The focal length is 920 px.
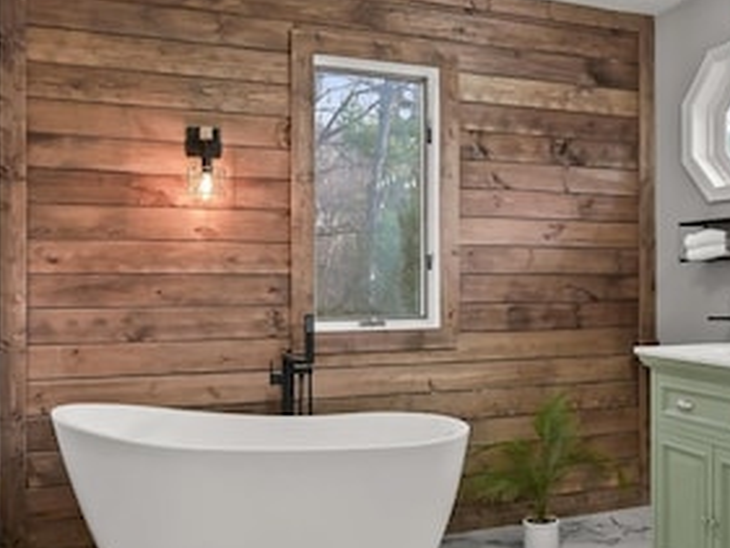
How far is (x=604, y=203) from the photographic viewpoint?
4379 mm

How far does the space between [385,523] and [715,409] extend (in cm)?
121

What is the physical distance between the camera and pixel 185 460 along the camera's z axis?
300cm

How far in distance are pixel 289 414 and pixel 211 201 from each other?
91 centimetres

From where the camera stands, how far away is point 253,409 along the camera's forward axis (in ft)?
12.8

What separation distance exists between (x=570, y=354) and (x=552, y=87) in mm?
1278

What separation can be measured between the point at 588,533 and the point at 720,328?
1.11 m

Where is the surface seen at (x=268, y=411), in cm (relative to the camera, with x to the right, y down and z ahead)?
(-38, 57, 393)

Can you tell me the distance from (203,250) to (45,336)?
65 centimetres

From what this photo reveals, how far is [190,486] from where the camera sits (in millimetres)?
3022

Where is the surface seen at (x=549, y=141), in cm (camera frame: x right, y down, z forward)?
(88, -63, 429)

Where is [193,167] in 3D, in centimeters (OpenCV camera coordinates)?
(-66, -42, 383)

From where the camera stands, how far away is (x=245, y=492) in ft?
10.1

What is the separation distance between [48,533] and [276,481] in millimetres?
1099

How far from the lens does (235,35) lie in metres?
3.89

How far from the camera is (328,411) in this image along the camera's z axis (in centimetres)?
397

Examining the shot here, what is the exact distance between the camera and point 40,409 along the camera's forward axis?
3685mm

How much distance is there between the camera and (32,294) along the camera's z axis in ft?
12.1
